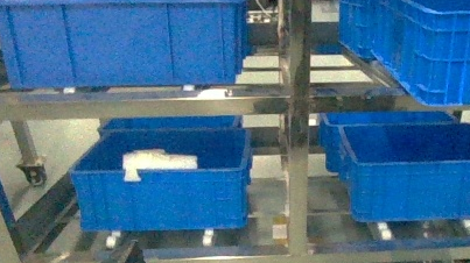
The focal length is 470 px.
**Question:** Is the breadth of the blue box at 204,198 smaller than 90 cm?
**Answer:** yes

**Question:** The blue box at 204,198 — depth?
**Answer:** about 115.4 cm

